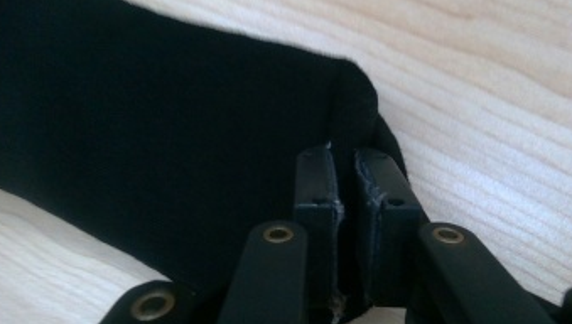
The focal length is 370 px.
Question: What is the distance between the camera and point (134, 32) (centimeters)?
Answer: approx. 13.2cm

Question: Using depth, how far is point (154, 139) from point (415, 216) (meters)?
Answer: approx. 0.080m

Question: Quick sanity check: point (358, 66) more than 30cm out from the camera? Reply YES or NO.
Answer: NO

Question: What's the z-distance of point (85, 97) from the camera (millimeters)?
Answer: approx. 123mm

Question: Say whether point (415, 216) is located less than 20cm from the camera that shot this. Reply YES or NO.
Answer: YES

